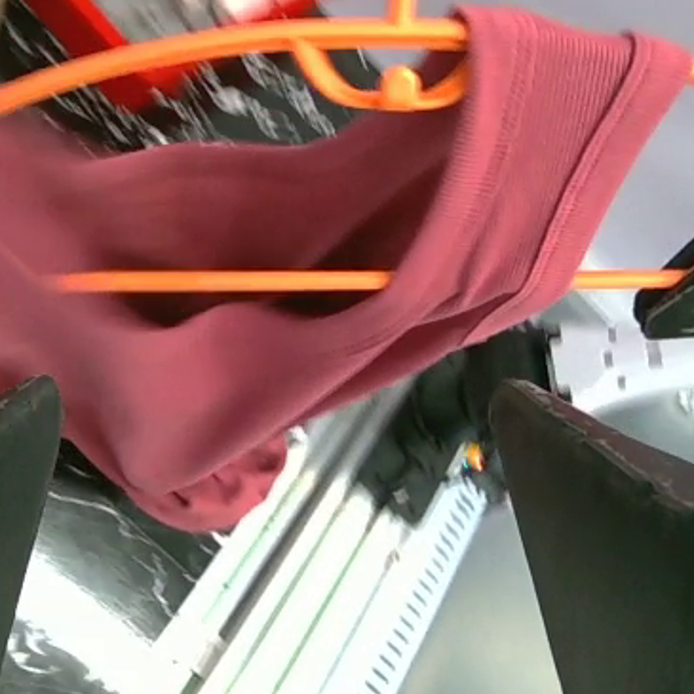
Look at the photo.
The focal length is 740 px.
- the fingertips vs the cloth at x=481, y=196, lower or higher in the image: Lower.
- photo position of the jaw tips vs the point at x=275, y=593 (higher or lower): Higher.
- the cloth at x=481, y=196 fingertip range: 11.5 centimeters.
